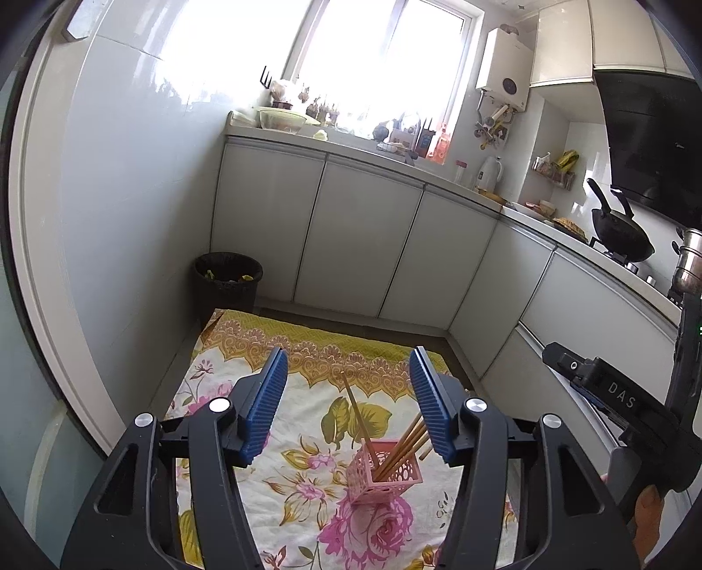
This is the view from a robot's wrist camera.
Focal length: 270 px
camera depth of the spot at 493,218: 108.8 cm
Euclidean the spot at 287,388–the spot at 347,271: 71.6 cm
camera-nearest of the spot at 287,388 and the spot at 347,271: the spot at 287,388
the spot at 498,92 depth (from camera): 112.5 cm
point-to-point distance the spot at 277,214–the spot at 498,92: 147.4 cm
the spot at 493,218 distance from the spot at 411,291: 52.1 cm
